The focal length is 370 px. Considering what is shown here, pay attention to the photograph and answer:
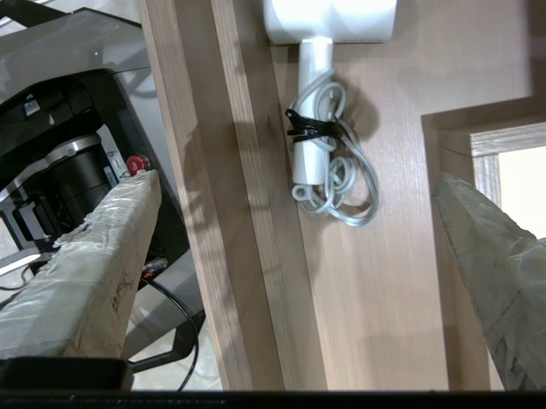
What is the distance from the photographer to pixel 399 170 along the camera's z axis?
0.403m

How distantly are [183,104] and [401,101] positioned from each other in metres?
0.251

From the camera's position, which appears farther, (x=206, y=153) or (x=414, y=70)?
(x=414, y=70)

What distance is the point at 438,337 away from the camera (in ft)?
1.406

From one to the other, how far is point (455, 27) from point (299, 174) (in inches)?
8.49

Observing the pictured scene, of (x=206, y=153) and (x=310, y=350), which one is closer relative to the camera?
(x=206, y=153)

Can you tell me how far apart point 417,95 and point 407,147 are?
5.5cm

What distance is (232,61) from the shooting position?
0.992 feet

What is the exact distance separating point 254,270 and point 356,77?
0.774 feet

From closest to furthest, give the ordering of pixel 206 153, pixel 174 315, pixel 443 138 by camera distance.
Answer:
pixel 206 153 < pixel 443 138 < pixel 174 315

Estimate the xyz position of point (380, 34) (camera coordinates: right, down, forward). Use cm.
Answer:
(9.9, -15.6, 33.6)

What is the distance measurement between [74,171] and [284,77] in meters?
0.359

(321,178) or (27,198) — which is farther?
(27,198)

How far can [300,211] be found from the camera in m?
0.437

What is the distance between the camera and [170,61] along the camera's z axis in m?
0.233

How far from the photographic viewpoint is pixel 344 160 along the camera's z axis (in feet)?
1.262

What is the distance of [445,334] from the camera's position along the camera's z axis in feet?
1.399

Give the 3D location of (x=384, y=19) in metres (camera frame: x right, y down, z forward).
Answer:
(0.099, -0.164, 0.323)

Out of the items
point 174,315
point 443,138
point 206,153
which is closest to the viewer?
point 206,153

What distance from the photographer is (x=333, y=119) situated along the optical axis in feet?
1.207

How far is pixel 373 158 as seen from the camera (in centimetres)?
40.7

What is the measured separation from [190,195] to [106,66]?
0.313m

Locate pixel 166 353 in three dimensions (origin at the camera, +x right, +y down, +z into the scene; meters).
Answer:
(-0.171, 0.239, 0.584)
